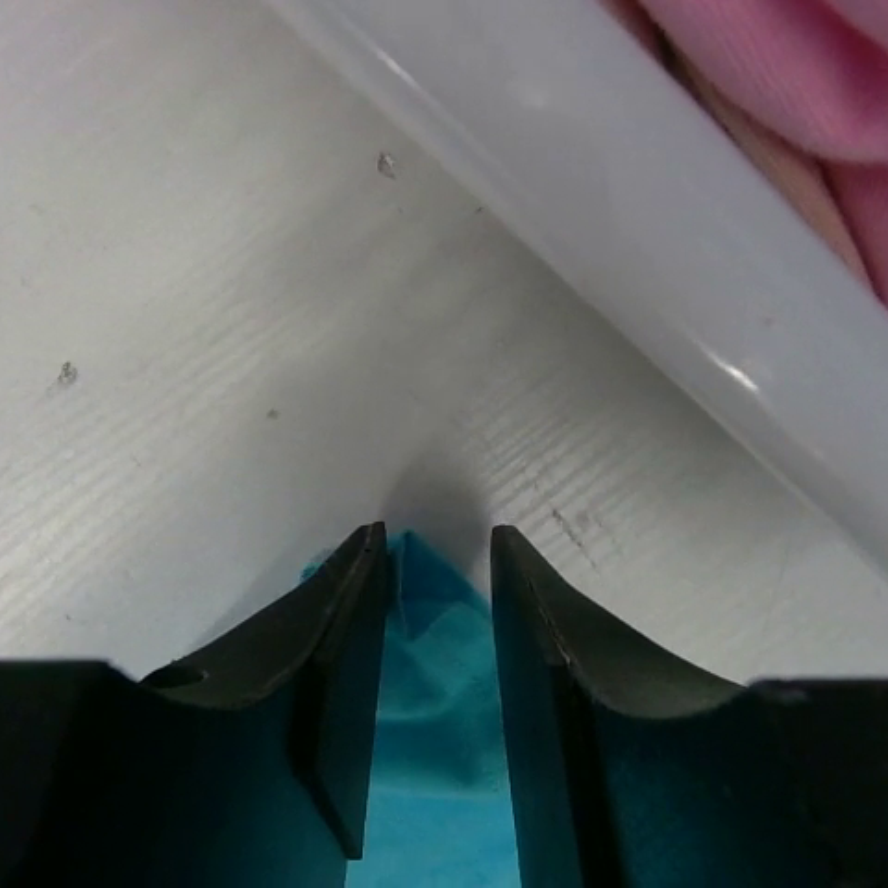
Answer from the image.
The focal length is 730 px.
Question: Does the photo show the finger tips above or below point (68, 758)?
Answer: above

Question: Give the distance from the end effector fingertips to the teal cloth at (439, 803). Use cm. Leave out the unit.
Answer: 6.8

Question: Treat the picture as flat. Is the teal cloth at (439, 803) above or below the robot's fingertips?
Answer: below

